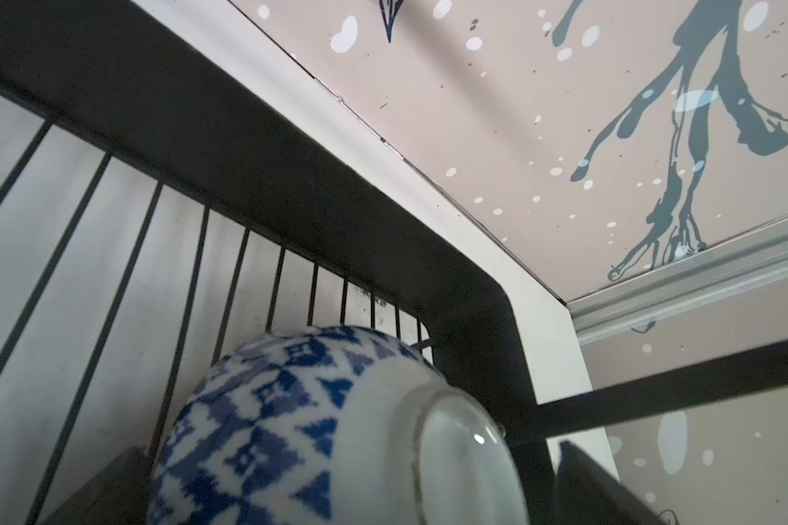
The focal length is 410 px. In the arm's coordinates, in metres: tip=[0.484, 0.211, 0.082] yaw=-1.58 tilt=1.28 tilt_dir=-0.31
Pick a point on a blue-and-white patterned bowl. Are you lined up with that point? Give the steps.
Blue-and-white patterned bowl: pixel (278, 482)
Where the gripper would land if lowered vertically: (355, 468)
Offset right in the picture ≈ -0.017 m
Offset up in the picture ≈ -0.004 m
Picture right, in the arm's axes = (cos(yaw), sin(yaw)) = (cos(-1.58), sin(-1.58)) = (-0.009, -1.000)
Picture up, in the arm's axes = (-sin(yaw), cos(yaw)) = (1.000, -0.009)
Move = offset right · picture right + offset up · picture up = -0.017 · (-0.009, -1.000) + (-0.004) · (1.000, -0.009) = (-0.004, 0.017) m
Target = tip + move = (0.484, 0.211) + (-0.004, 0.017) = (0.480, 0.228) m
Length of the move = √((-0.004)² + 0.017²) = 0.017 m
Lined up (within 0.02 m)? 0.017 < 0.02, so yes
